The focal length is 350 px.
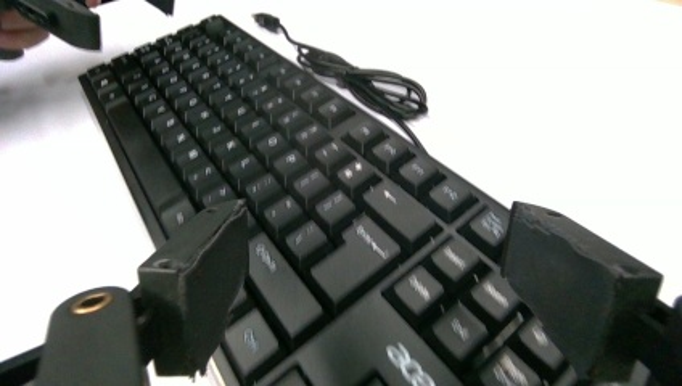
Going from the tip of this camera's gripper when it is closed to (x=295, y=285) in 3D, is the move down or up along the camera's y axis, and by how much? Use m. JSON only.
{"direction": "down", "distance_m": 0.029}

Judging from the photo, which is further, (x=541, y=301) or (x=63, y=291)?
(x=63, y=291)

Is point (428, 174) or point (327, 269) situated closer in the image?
point (327, 269)

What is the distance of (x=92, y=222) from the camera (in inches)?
7.47

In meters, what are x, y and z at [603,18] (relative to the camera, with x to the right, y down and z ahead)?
(0.207, -0.137, 0.273)

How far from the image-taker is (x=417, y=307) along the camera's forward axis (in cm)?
12.2

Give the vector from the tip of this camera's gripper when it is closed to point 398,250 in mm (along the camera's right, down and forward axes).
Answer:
(14, 16, 25)

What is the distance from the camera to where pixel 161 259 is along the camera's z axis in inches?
2.50

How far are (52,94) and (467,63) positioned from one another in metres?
0.33

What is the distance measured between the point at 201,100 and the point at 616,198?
9.21 inches

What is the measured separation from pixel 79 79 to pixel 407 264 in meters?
0.29

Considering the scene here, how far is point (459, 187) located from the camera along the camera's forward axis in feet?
0.50

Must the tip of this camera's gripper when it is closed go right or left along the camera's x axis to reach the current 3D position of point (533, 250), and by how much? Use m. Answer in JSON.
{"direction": "right", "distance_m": 0.035}

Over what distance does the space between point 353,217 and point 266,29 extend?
0.25 metres

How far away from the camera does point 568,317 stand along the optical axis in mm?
69

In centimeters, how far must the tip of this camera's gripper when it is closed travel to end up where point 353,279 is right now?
3.3

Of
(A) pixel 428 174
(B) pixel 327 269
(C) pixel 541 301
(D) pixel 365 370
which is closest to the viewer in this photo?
(C) pixel 541 301

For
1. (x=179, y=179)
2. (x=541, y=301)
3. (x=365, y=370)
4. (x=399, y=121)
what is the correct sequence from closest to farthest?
1. (x=541, y=301)
2. (x=365, y=370)
3. (x=179, y=179)
4. (x=399, y=121)

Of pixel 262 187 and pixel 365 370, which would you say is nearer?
pixel 365 370

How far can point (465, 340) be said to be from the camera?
0.11 meters

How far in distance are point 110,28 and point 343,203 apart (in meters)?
0.36

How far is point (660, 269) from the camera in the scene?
0.445ft

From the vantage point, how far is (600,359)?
6.3cm

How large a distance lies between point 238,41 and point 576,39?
25.3 centimetres

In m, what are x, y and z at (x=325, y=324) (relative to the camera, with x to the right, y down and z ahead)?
(-0.005, 0.048, 0.127)

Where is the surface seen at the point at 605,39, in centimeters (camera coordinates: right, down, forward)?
(19.2, -11.2, 25.2)

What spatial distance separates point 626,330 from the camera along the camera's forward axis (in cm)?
6.1
